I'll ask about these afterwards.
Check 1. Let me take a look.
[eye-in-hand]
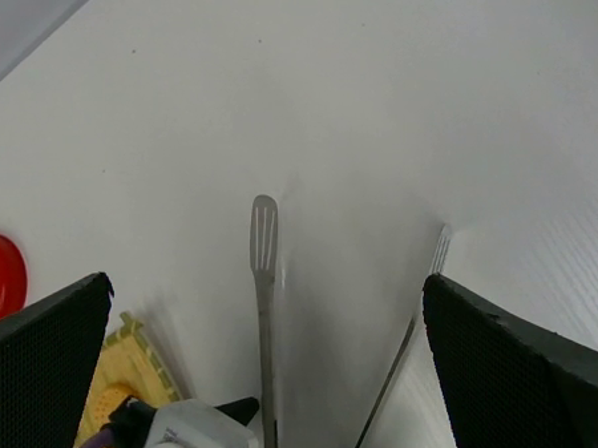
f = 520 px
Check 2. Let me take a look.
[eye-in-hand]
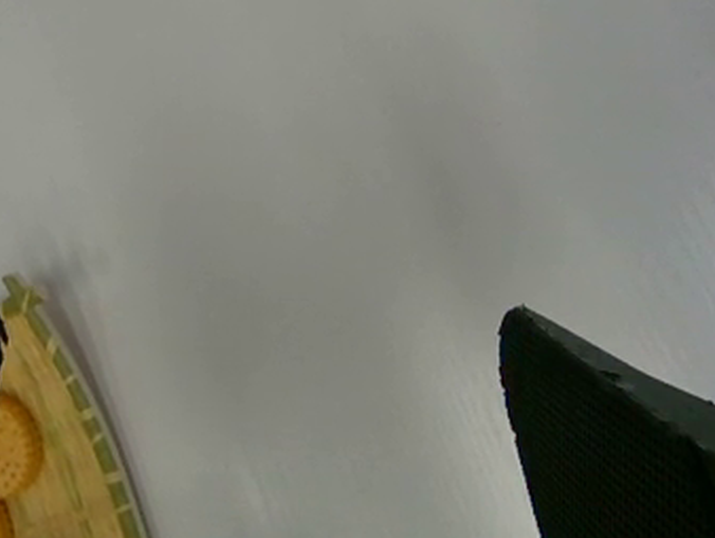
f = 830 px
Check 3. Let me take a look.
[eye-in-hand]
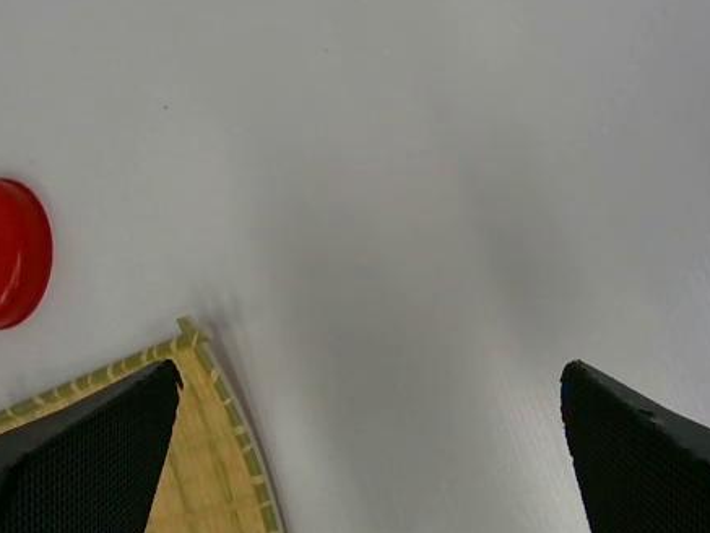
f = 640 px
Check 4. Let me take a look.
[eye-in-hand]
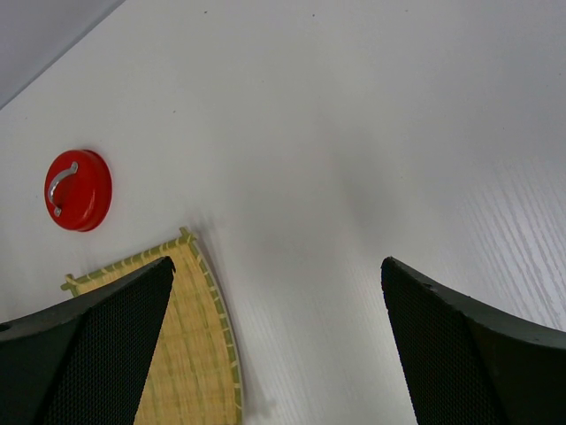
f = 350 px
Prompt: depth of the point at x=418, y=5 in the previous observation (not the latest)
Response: Approx. 34.1 centimeters.

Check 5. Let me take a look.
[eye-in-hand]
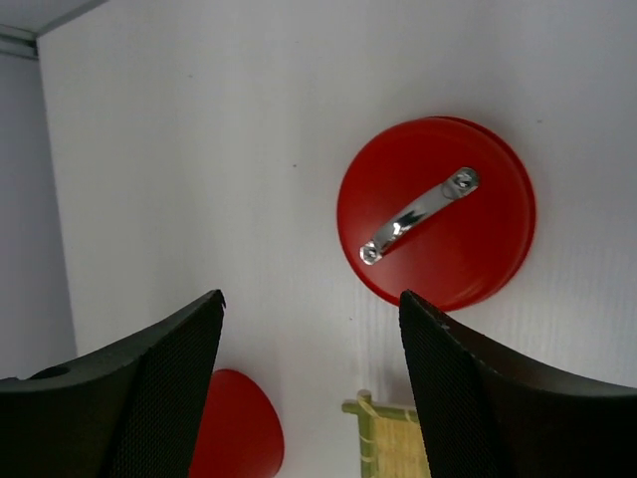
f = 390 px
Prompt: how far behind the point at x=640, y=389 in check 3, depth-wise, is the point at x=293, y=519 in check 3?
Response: Approx. 7.3 centimeters.

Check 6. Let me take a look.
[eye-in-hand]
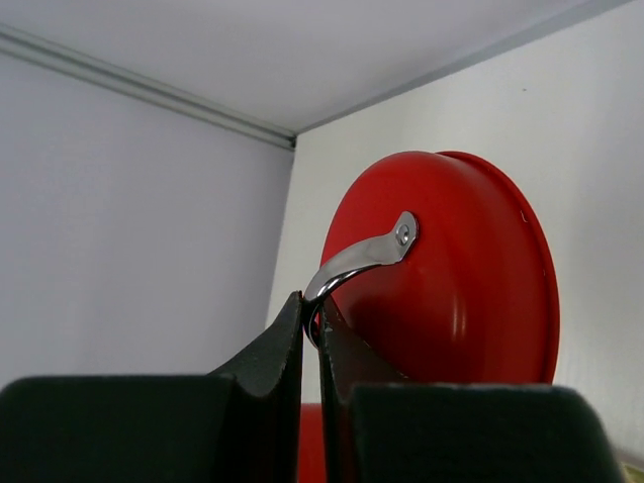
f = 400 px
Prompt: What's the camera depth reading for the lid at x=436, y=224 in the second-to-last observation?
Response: Approx. 19.8 centimeters.

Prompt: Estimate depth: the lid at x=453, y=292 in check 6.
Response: Approx. 9.5 centimeters.

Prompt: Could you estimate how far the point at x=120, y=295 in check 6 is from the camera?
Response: Approx. 61.0 centimeters.

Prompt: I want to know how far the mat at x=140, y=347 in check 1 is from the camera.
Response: Approx. 40.8 centimeters.

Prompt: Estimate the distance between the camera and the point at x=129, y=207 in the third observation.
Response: Approx. 42.2 centimeters.

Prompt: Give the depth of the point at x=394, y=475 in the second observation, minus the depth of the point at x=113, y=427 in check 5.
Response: 26.6 centimeters.

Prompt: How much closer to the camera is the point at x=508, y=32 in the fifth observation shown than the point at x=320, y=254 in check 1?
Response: 19.5 centimeters.

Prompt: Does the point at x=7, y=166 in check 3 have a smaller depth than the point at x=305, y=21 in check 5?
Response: No.

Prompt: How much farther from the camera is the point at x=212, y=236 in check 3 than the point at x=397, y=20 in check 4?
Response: 9.0 centimeters.

